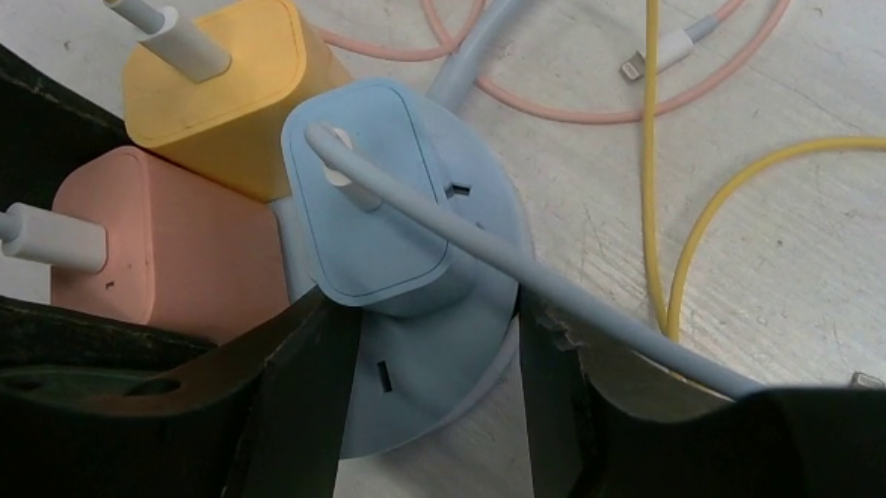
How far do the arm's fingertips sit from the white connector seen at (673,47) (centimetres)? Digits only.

9.2

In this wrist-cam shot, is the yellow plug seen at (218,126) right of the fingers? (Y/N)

N

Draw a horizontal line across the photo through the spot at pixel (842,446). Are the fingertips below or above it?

above

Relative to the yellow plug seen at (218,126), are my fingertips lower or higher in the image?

lower

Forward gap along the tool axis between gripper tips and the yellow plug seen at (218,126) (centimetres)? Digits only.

0.7

